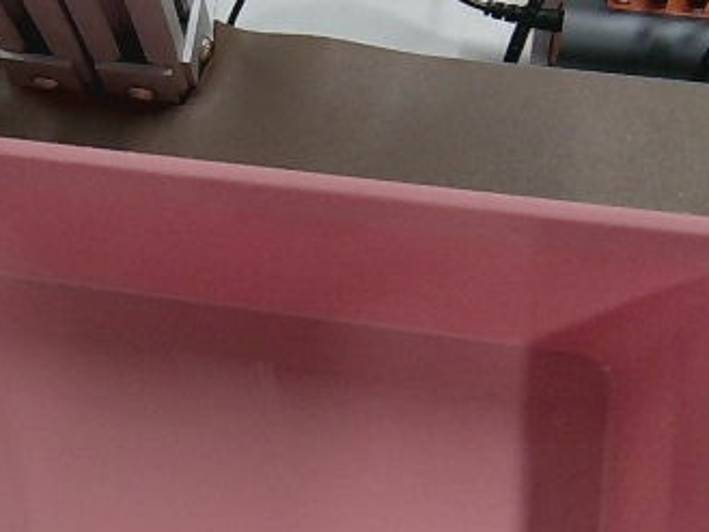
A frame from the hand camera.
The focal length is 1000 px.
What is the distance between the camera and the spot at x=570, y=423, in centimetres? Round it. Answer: 31 cm
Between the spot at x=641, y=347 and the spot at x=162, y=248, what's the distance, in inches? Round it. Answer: 5 in
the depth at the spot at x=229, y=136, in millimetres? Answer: 334 mm
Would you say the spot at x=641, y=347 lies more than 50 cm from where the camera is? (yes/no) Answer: no
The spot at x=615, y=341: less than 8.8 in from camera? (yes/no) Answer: no
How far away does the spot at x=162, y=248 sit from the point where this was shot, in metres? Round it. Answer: 0.28 m
